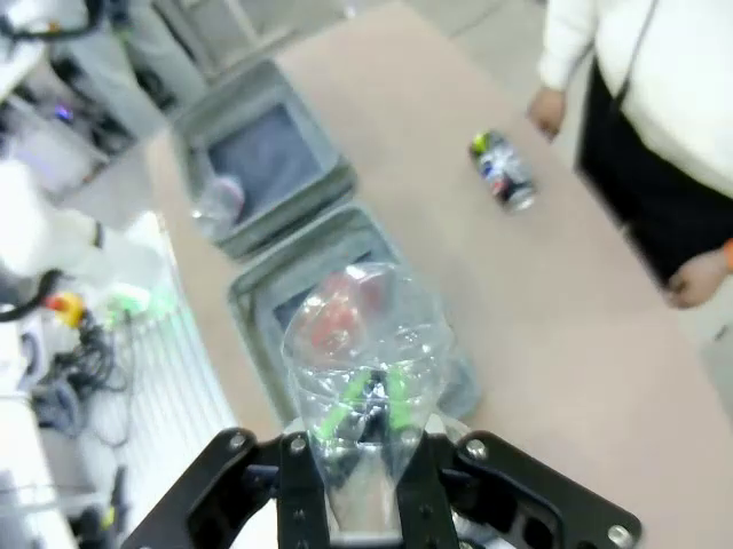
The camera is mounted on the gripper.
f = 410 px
closer: the cup seen at (367, 339) or the spot at pixel (400, 223): The cup seen at (367, 339).
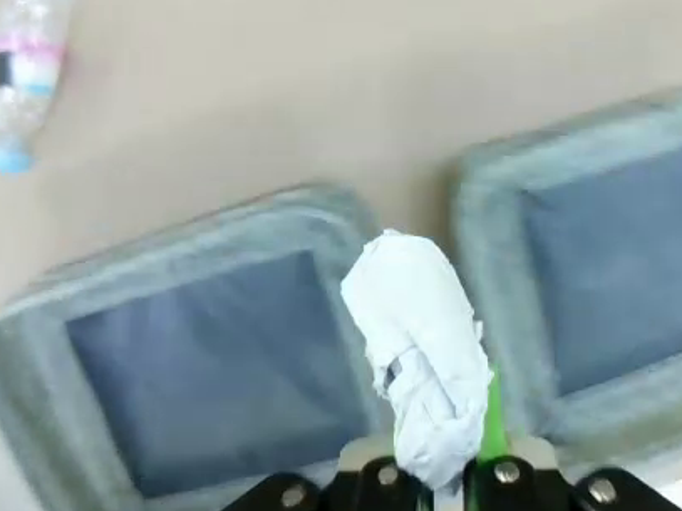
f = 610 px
closer: the spot at pixel (441, 391) or the spot at pixel (518, 25): The spot at pixel (441, 391).
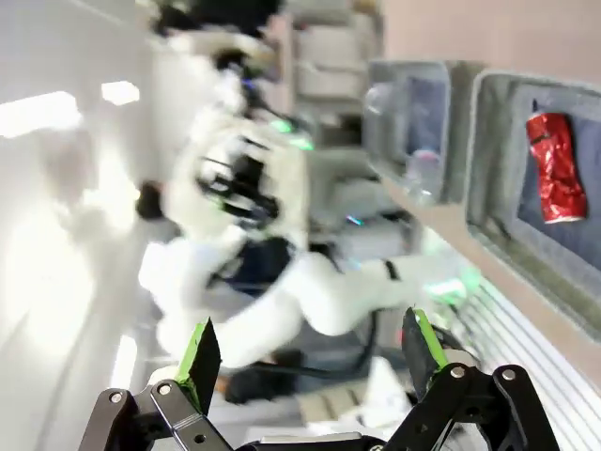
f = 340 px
closer: the spot at pixel (69, 337) or the red can seen at (557, 166): The red can seen at (557, 166).
